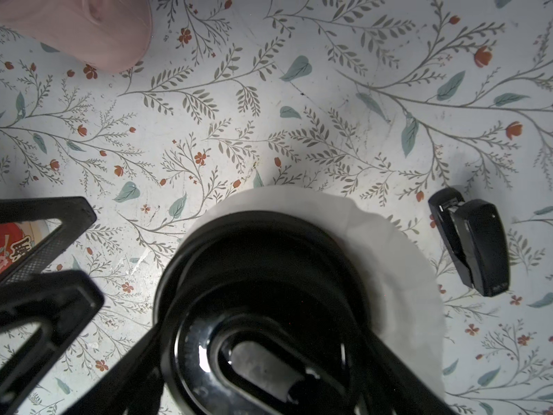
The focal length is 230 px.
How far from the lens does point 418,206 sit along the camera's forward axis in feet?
0.867

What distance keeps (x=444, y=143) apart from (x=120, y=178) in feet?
1.171

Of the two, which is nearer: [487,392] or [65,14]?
[65,14]

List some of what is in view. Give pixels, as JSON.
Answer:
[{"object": "black lid", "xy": [264, 252]}, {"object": "leak-proof paper", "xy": [397, 258]}]

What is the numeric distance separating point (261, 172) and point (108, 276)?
0.230 m

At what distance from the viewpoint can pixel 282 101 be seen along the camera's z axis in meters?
0.243

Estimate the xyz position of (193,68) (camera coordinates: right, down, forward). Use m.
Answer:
(-0.088, -0.136, 0.236)

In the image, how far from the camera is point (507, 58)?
237mm

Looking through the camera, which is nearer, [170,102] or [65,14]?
[65,14]

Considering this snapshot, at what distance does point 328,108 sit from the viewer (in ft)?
0.803

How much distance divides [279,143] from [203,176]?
92 millimetres

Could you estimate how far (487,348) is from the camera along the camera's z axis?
296 mm

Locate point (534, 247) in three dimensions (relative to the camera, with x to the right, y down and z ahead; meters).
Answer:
(0.280, 0.040, 0.272)

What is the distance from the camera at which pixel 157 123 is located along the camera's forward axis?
247mm

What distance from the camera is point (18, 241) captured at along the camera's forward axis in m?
0.236

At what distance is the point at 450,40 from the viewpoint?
0.233 m

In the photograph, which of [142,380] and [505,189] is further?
[505,189]

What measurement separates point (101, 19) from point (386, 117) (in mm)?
265
